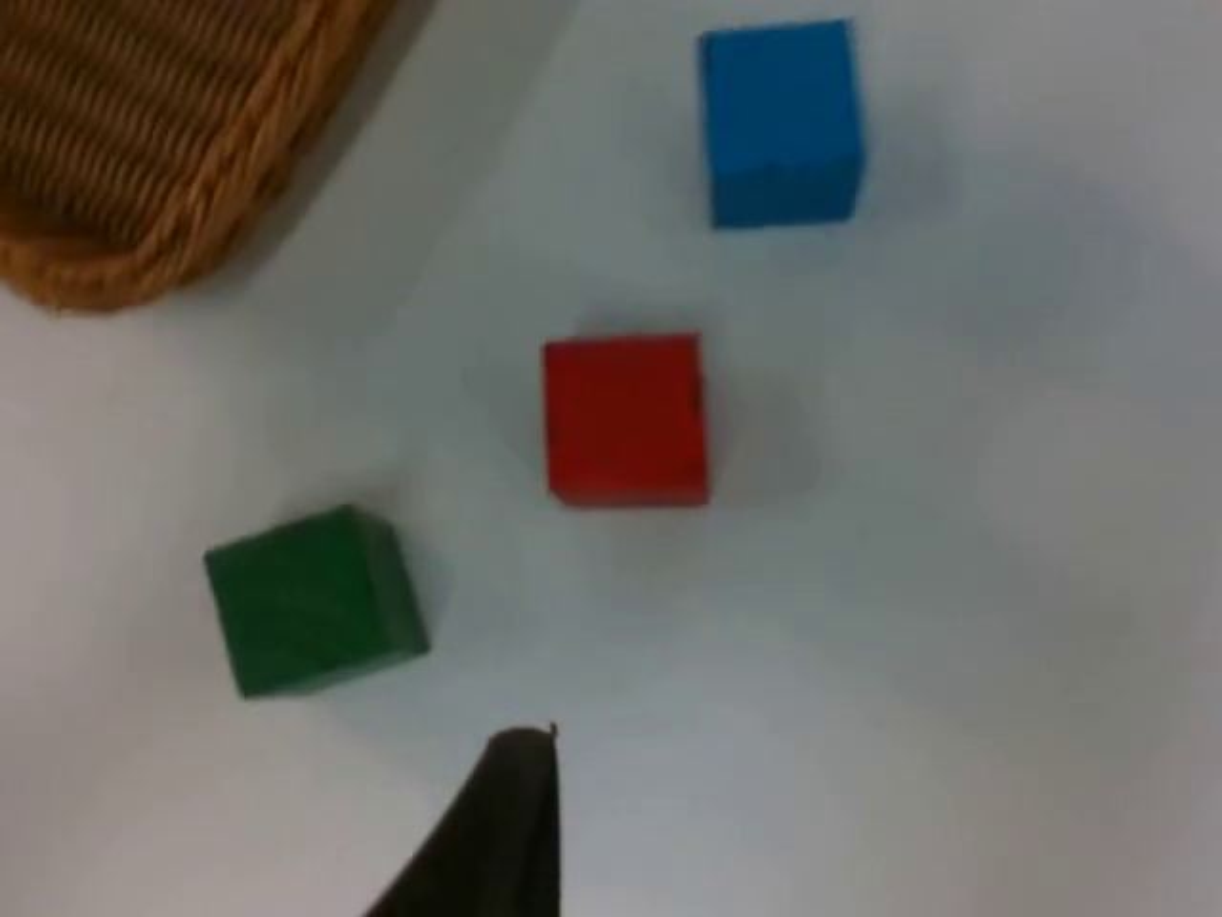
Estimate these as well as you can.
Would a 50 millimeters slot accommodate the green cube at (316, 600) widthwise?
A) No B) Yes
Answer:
A) No
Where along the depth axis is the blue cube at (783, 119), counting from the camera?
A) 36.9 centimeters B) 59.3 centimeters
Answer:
A) 36.9 centimeters
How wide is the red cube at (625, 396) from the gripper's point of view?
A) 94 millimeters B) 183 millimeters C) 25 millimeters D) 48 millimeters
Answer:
D) 48 millimeters
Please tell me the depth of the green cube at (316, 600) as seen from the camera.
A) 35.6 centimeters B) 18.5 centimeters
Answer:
A) 35.6 centimeters
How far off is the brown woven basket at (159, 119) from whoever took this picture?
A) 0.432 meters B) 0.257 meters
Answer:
A) 0.432 meters
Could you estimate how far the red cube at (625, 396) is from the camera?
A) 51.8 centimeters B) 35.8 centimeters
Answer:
B) 35.8 centimeters
